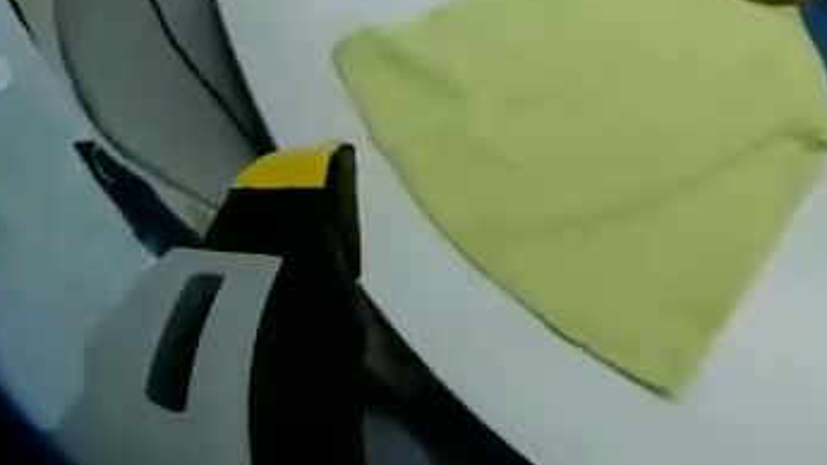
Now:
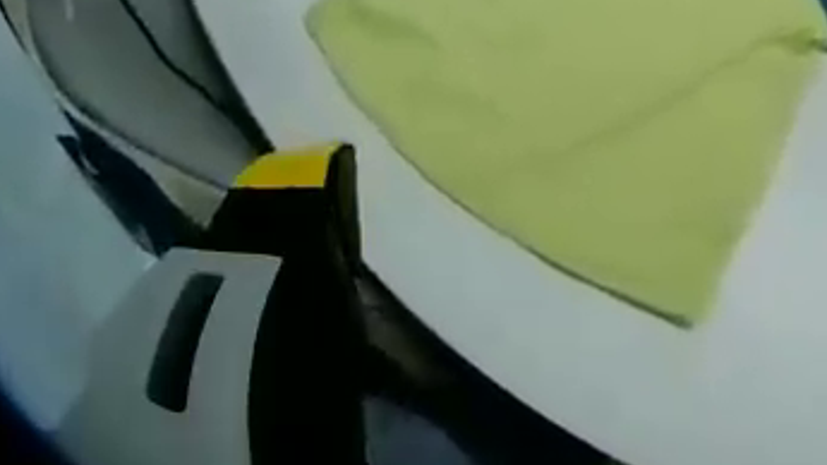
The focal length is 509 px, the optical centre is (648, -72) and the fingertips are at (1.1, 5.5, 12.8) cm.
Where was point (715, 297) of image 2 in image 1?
[698, 374]
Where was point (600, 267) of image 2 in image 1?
[593, 334]
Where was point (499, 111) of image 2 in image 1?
[517, 175]
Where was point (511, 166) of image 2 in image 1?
[522, 230]
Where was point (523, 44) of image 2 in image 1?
[547, 112]
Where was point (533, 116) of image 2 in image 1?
[548, 184]
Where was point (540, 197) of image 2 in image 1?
[546, 263]
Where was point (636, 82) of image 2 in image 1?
[650, 164]
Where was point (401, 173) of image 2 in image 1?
[415, 221]
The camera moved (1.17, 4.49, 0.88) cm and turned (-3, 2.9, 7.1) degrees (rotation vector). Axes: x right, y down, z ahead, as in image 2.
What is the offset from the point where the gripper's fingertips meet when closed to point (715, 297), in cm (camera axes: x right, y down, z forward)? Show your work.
Match in image 1: (698, 374)
Lens distortion: too large to triangulate
Estimated depth ≈ 20.6 cm
Right of the camera ≈ 3.4 cm
Down from the camera ≈ 18.7 cm
From the fingertips = (right, down, depth) - fingertips = (3.4, 18.7, 20.6) - (1.1, 5.5, 12.8) = (2.3, 13.2, 7.8) cm
Would the fingertips close on that exact spot? no
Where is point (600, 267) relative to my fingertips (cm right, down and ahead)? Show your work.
Match in image 1: (593, 334)
Lens distortion: too large to triangulate
Estimated depth ≈ 22.0 cm
Right of the camera ≈ -2.5 cm
Down from the camera ≈ 17.6 cm
From the fingertips = (right, down, depth) - fingertips = (-2.5, 17.6, 22.0) - (1.1, 5.5, 12.8) = (-3.6, 12.1, 9.2) cm
Would the fingertips close on that exact spot? no
